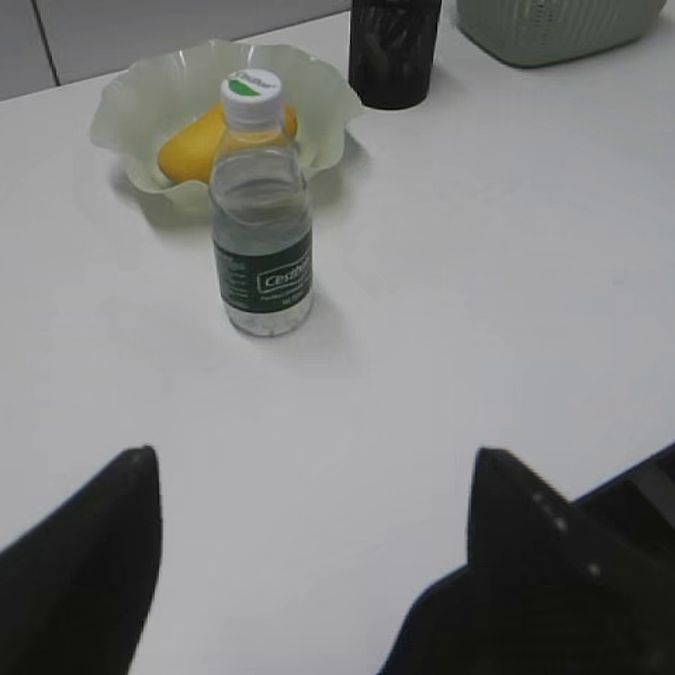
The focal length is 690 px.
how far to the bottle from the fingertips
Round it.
Close to 27 cm.
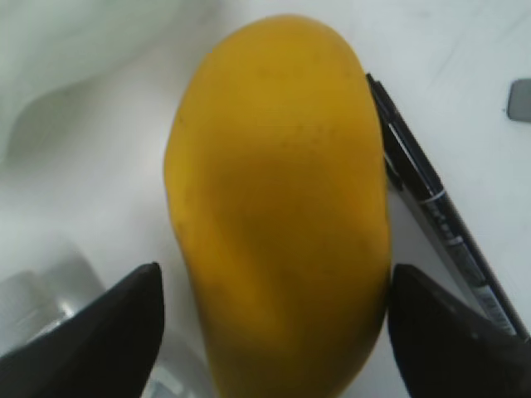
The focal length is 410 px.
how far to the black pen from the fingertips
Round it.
Close to 7 cm.
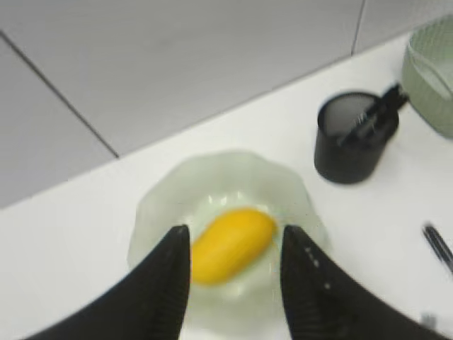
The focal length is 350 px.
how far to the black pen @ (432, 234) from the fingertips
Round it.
Close to 36 cm.
